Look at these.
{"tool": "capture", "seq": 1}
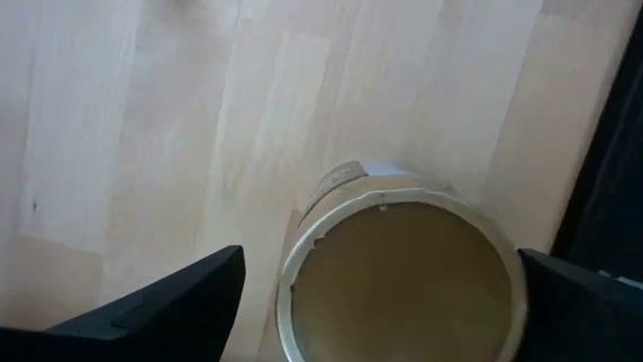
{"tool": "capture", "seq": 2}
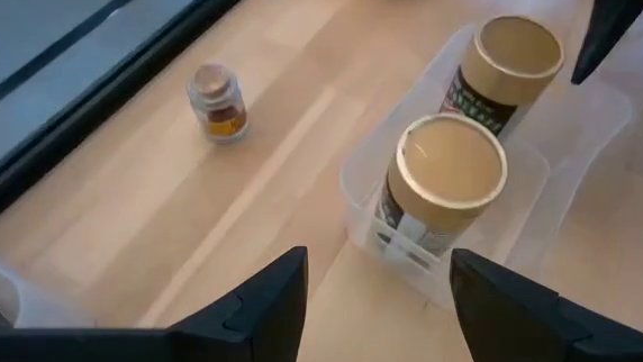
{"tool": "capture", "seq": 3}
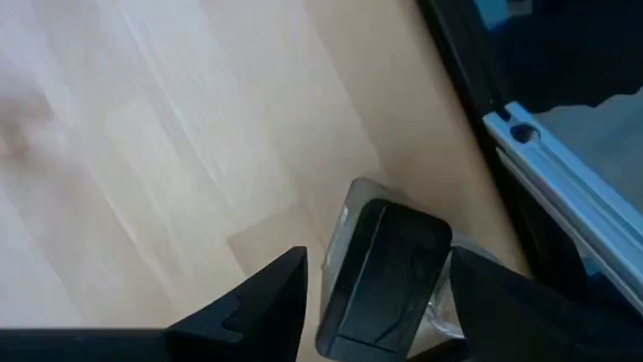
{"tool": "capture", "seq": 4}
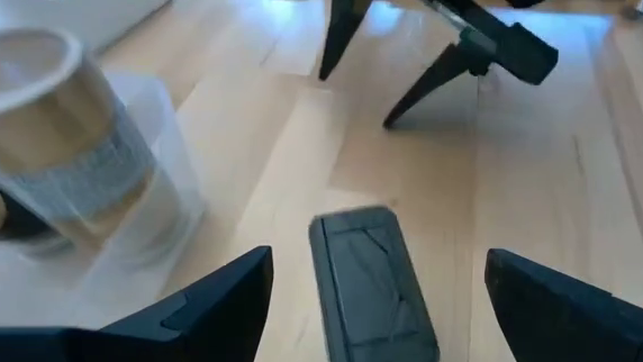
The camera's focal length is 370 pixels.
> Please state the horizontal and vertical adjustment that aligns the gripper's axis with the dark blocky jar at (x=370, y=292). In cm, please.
0.0 cm to the left and 0.6 cm down
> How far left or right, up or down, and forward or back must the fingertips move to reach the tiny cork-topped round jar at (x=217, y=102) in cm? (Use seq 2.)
10.4 cm to the left, 3.1 cm up and 19.6 cm forward
